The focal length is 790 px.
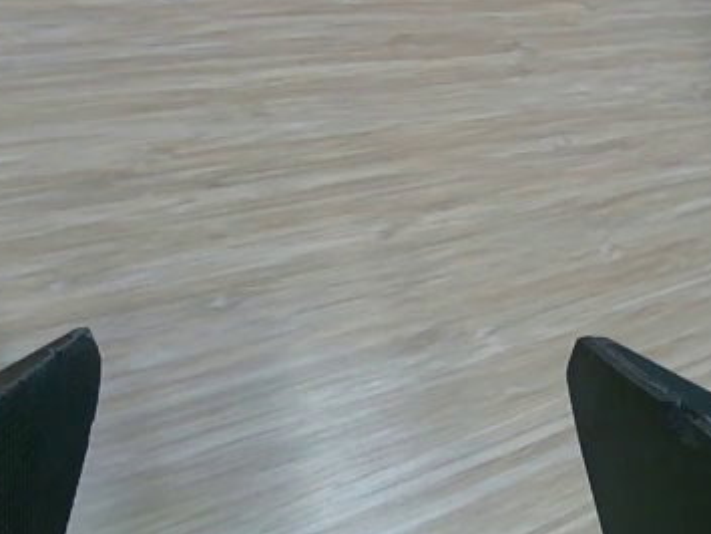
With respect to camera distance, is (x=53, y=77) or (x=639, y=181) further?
(x=639, y=181)

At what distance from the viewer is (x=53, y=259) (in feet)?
0.751

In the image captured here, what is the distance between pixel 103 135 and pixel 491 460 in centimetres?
17.0

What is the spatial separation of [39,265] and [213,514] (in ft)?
0.289

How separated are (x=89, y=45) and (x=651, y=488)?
21.5 cm

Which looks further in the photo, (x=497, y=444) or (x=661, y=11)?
(x=661, y=11)

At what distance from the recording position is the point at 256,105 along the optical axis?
272mm

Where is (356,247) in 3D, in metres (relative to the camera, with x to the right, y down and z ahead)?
(0.000, -0.007, 0.275)

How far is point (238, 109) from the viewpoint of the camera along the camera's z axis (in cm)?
26.8

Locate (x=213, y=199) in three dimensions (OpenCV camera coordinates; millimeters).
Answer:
(-46, -22, 256)

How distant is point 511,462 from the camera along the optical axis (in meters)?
0.281

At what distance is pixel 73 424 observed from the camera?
137mm

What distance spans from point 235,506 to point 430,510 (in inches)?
2.64

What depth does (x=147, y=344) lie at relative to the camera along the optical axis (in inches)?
9.24

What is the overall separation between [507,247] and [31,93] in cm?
17.7

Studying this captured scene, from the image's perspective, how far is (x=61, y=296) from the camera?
0.227 m

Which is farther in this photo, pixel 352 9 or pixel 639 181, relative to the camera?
pixel 639 181

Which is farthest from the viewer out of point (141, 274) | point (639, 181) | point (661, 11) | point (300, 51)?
point (661, 11)

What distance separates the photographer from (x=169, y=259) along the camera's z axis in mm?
245

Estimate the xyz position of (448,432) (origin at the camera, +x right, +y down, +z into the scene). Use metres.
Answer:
(0.032, 0.057, 0.272)

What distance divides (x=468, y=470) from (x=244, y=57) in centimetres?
16.3

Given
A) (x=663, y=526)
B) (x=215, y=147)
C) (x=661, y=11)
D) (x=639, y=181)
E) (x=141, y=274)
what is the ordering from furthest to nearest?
(x=661, y=11), (x=639, y=181), (x=215, y=147), (x=141, y=274), (x=663, y=526)

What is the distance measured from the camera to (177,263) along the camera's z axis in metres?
0.245
